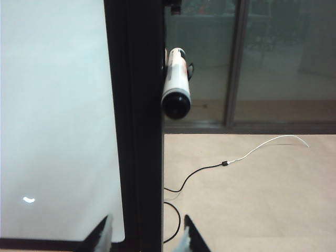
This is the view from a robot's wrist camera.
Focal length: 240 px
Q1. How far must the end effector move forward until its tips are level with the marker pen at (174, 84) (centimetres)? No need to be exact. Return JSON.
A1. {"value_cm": 6}

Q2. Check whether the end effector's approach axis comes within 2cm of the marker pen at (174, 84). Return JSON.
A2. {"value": false}

